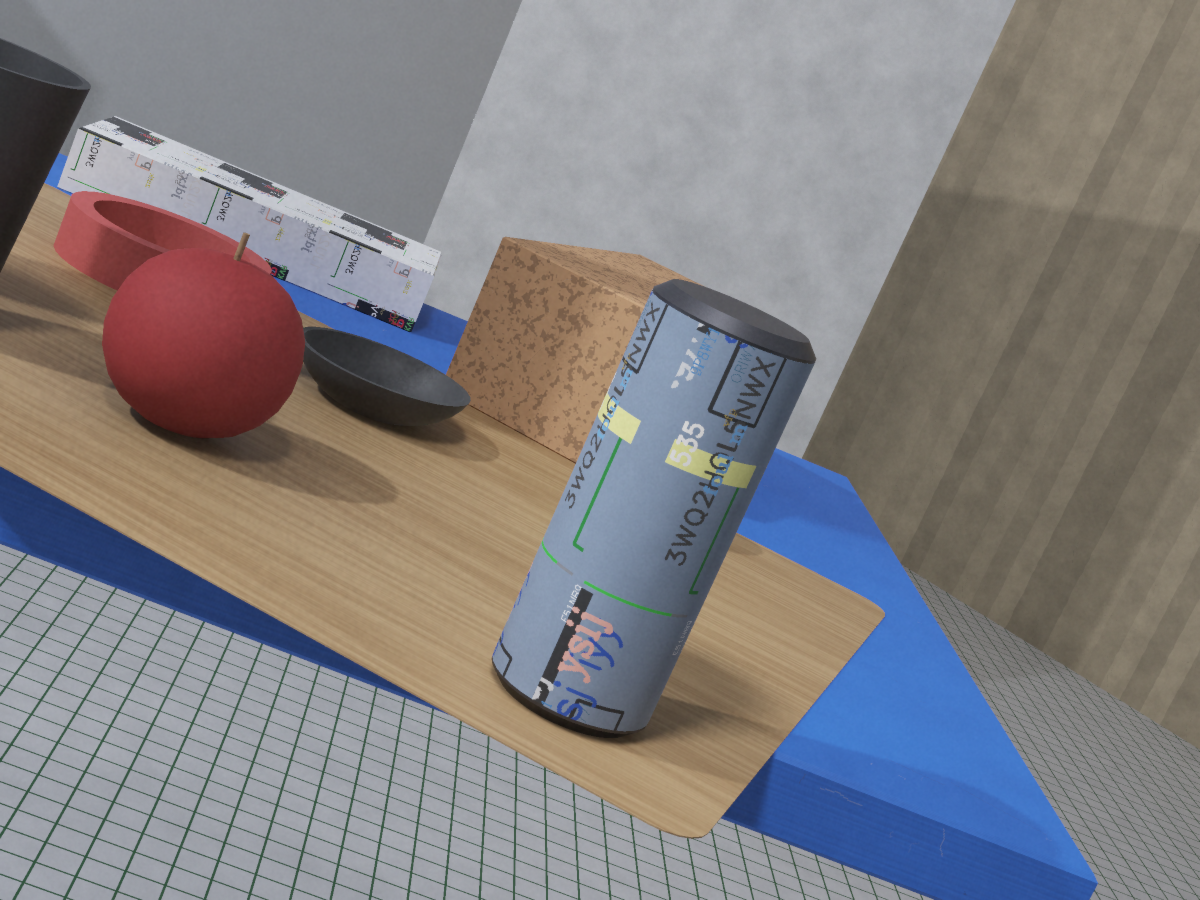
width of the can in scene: 2.0 in
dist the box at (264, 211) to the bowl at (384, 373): 7.2 in
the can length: 5.4 in
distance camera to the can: 21.1 in
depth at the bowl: 33.1 in
